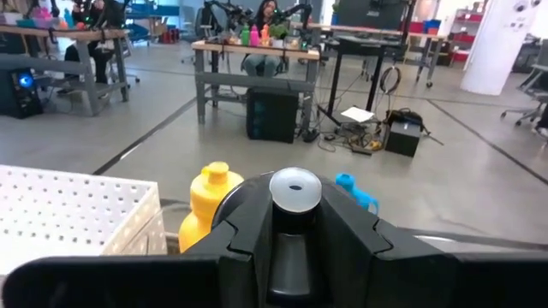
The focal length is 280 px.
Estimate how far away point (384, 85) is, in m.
3.037
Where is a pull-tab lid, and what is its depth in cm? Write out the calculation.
Location: (295, 184)
Endpoints: (270, 189), (321, 189)
Size in pixels = 321 - 270 = 51 px
Real size ≈ 1.8 cm
Depth = focal length × real size / size in pixels = 280 × 1.8 / 51 = 9.9 cm
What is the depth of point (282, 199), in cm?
9.5
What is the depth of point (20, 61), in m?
2.812
